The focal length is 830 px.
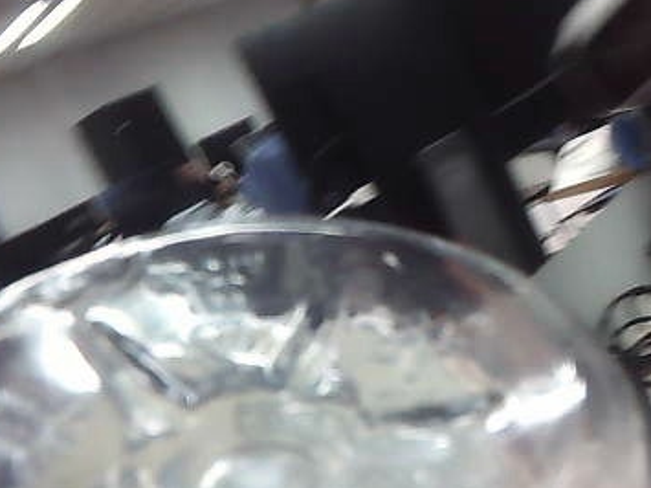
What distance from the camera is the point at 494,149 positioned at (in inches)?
43.51

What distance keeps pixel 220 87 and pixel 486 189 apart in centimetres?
533.6

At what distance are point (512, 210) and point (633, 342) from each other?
22.8cm

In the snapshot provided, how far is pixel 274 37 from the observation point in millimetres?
1041

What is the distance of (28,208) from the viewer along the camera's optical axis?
5.65 metres

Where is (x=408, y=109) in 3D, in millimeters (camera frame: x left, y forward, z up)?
(-109, 1086, 178)

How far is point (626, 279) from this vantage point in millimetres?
1080

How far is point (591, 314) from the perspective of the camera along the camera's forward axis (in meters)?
1.03

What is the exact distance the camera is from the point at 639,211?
112.7cm

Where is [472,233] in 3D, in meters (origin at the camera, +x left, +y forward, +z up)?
(-0.192, 1.078, 0.013)

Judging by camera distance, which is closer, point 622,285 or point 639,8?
point 639,8

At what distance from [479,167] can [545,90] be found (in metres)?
0.25

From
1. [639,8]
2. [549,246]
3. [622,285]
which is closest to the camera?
[639,8]

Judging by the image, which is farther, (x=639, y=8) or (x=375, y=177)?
(x=375, y=177)

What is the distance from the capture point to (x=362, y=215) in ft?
3.63

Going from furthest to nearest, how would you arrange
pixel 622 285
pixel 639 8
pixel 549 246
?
1. pixel 549 246
2. pixel 622 285
3. pixel 639 8

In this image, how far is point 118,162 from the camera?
556.4 cm

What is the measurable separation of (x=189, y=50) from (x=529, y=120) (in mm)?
5255

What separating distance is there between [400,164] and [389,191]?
39 mm

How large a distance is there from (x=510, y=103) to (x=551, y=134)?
89 millimetres

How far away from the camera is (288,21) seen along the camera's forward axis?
3.402ft

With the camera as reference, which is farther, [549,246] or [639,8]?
[549,246]

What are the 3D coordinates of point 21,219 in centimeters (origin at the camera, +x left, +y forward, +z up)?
(199.6, 562.3, 17.1)
